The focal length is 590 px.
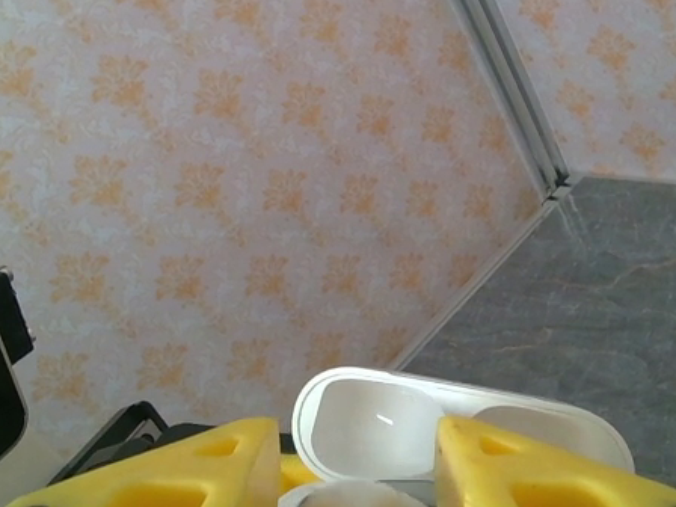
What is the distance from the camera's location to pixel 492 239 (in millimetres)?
808

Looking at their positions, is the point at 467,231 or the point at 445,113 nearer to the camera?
the point at 445,113

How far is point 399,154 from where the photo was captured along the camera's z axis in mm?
711

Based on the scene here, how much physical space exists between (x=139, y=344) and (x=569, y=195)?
1.765ft

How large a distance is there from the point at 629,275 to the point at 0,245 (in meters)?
0.59

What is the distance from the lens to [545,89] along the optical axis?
742 mm

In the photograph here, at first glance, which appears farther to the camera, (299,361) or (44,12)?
(299,361)

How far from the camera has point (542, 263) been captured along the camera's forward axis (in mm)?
669

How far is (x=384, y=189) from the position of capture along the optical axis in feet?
2.33

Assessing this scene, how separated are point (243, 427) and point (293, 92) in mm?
580

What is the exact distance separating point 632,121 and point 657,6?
0.15 meters

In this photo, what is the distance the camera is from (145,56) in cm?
55.1

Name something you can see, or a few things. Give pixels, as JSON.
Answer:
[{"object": "open lid", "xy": [388, 426]}]

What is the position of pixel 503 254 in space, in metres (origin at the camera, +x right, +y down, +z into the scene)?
(0.205, 0.001, 0.725)

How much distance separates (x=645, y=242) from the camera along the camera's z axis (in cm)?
60.5

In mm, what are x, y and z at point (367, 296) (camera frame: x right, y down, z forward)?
(37, 52, 725)

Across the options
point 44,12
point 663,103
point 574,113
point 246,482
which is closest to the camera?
point 246,482

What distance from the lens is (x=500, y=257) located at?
2.376ft
